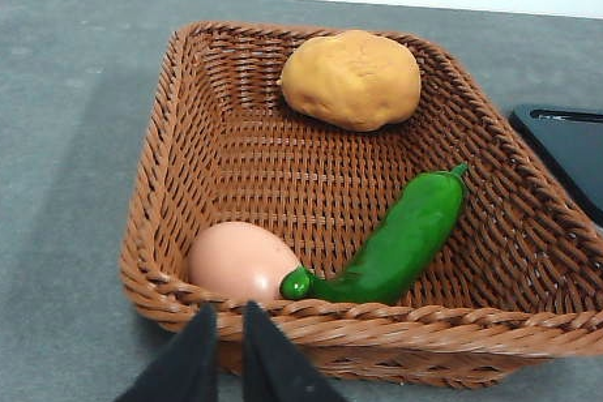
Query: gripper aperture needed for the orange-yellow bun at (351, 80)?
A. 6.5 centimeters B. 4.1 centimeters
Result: A. 6.5 centimeters
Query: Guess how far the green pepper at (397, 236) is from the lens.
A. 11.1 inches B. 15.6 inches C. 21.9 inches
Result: A. 11.1 inches
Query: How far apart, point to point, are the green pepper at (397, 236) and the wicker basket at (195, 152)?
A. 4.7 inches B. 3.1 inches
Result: A. 4.7 inches
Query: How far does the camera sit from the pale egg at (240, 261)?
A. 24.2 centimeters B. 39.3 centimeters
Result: A. 24.2 centimeters
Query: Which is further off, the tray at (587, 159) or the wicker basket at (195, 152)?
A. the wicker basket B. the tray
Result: B. the tray
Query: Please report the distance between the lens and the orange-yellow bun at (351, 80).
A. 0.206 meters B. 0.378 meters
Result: B. 0.378 meters
